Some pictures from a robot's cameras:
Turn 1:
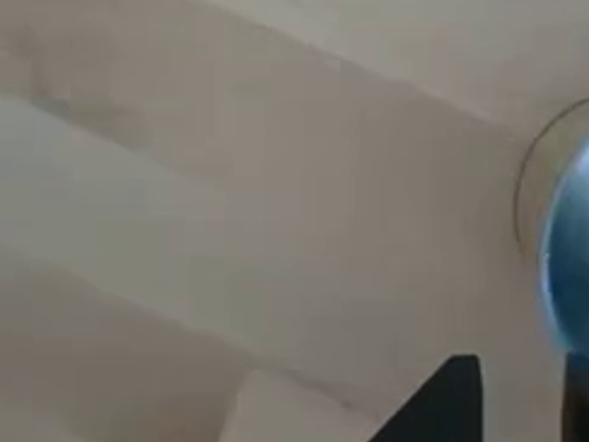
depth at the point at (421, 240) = 9.2 inches
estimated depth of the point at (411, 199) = 9.1 inches
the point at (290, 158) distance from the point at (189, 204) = 1.3 inches
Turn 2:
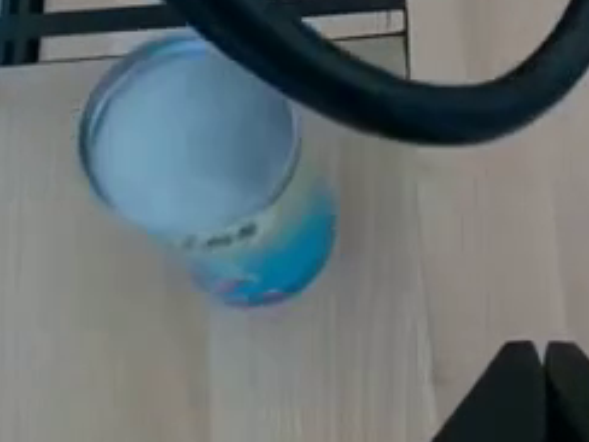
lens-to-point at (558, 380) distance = 3.4 inches
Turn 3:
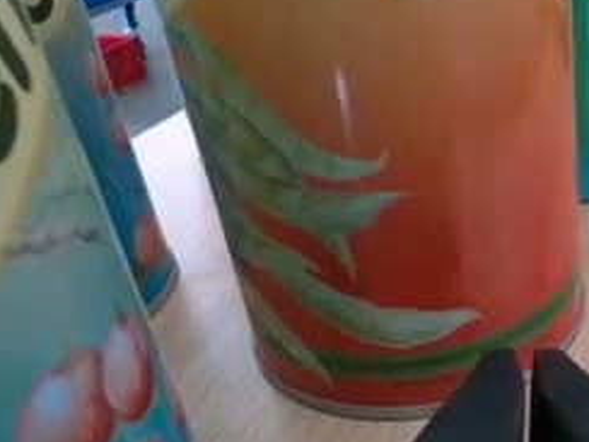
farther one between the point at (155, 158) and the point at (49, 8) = The point at (155, 158)
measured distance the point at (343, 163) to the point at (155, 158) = 6.7 inches
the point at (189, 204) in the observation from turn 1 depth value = 9.7 inches
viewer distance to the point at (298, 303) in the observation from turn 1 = 9.6 inches
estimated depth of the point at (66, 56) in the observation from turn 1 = 9.8 inches
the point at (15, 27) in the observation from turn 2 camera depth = 14.0 inches
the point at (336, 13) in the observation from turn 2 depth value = 13.3 inches
